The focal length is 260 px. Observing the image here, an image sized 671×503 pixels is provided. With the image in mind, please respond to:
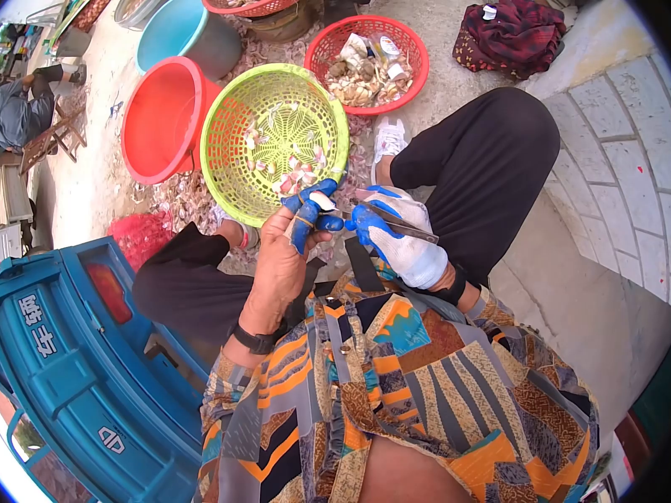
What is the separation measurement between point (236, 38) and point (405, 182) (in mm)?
850

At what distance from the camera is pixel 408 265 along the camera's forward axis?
288 mm

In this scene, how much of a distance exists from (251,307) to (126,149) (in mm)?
747

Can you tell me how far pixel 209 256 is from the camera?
0.631 meters

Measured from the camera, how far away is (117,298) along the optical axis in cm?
54.8

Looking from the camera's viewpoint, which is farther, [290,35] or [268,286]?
[290,35]

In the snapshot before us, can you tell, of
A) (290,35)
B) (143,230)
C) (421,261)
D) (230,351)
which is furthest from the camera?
(143,230)

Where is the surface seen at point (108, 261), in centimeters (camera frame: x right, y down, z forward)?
(-70.0, 3.6, 57.3)

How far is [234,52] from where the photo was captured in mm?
722

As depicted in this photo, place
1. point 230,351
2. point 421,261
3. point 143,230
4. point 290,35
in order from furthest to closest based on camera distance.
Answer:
point 143,230 > point 290,35 > point 230,351 > point 421,261

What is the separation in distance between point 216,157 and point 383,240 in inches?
18.80

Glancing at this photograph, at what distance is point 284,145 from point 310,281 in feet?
1.062

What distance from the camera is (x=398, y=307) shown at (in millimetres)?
285

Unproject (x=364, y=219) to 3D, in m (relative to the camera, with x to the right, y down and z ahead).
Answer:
(0.030, -0.032, 0.264)

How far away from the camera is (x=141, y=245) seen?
863 mm

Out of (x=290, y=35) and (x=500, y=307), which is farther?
(x=290, y=35)

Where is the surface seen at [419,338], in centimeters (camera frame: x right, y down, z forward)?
(8.6, 8.8, 24.3)

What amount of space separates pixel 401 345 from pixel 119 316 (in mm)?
722

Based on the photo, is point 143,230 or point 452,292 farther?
point 143,230

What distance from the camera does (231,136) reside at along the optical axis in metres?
0.557

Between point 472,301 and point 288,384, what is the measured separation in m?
0.248

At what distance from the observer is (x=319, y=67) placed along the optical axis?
0.645 meters

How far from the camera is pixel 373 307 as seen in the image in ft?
0.974
